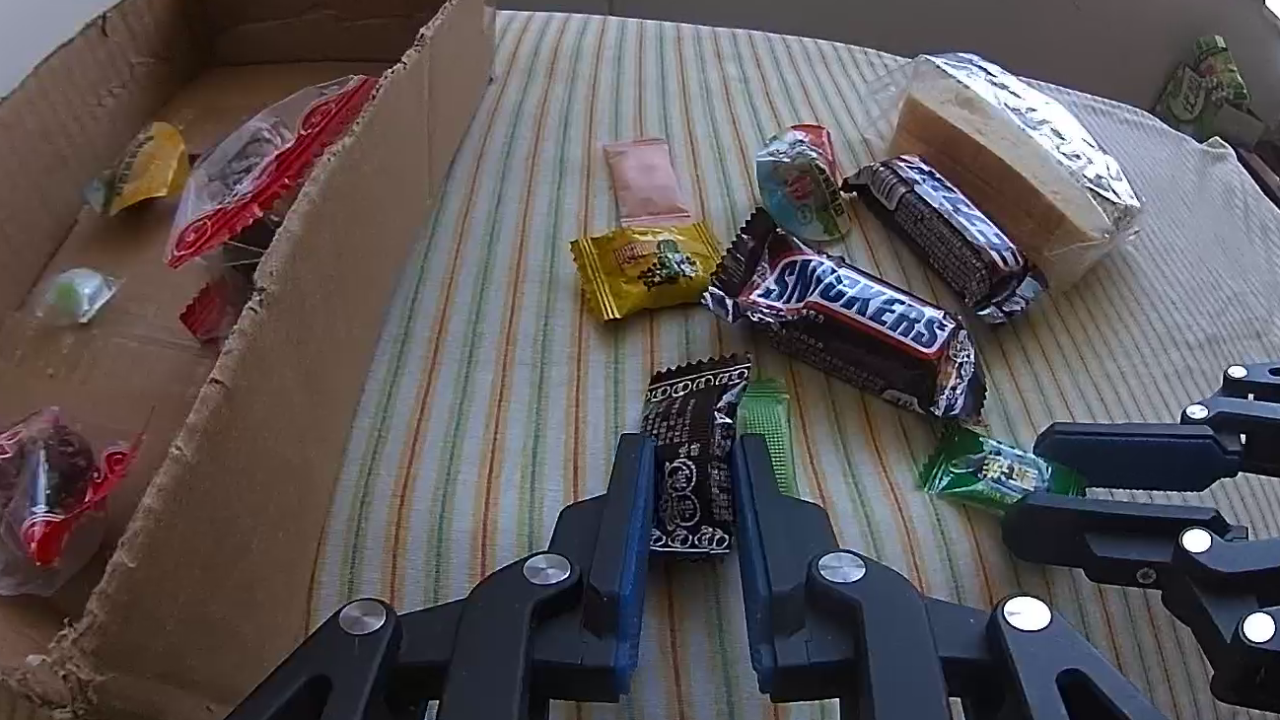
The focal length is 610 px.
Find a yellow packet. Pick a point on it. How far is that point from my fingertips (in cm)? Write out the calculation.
Where the fingertips would meet: at (689, 452), depth ≈ 13.1 cm
Yellow packet: at (634, 266), depth ≈ 16.0 cm
Ahead = object depth − fingertip depth = 16.0 − 13.1 = 2.9 cm
Right of the fingertips ≈ -1.5 cm
Down from the fingertips ≈ -4.2 cm
Straight-line distance = √(ahead² + right² + down²) = √(2.9² + (-1.5)² + (-4.2)²) = 5.3 cm
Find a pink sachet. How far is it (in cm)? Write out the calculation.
Location: (640, 164)
Edge pixels: (614, 189), (676, 176)
Span in the image = √((676 − 614)² + (189 − 176)²) = 63 px
True span ≈ 2.1 cm
Distance = focal length × true span / span in the image = 610 × 2.1 / 63 = 20.3 cm
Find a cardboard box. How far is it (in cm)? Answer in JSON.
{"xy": [398, 17], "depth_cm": 21.5}
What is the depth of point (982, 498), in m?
0.134
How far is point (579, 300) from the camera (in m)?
0.161
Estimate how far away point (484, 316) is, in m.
0.152
